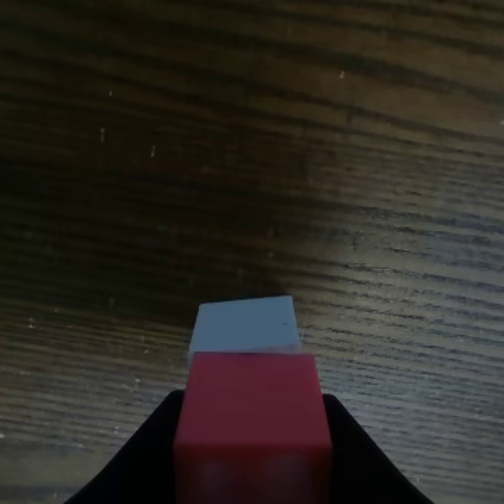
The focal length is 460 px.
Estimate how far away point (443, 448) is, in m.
0.142
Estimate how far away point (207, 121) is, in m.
0.112
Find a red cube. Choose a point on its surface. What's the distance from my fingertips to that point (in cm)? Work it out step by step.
Where the fingertips would meet: at (247, 421), depth ≈ 9.6 cm
Red cube: at (251, 436), depth ≈ 7.6 cm
Ahead = object depth − fingertip depth = 7.6 − 9.6 = -2.0 cm
Right of the fingertips ≈ 0.1 cm
Down from the fingertips ≈ -0.5 cm
Total distance = √(ahead² + right² + down²) = √((-2.0)² + 0.1² + (-0.5)²) = 2.1 cm
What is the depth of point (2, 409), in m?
0.137
